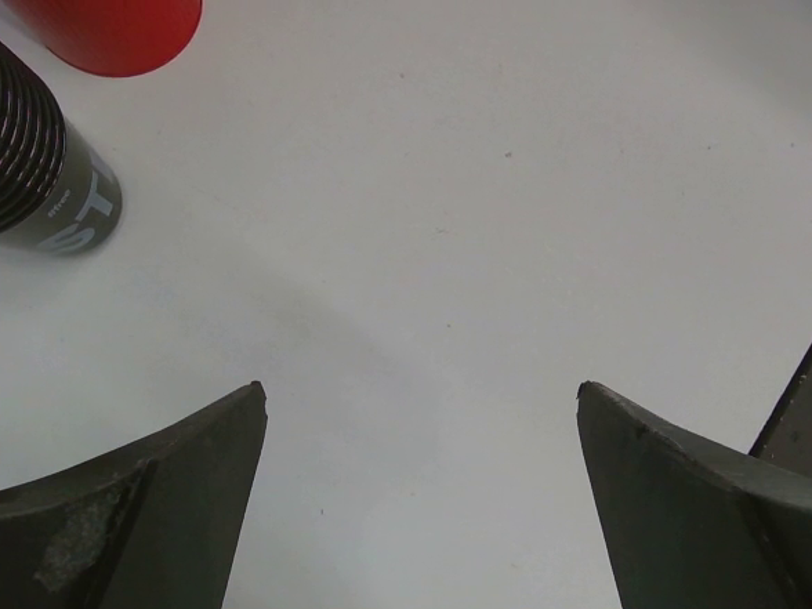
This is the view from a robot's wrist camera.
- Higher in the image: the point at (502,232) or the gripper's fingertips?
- the point at (502,232)
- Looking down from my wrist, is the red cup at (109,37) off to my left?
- yes
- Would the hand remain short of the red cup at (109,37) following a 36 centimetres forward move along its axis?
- no
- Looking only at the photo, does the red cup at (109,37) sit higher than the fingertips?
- yes
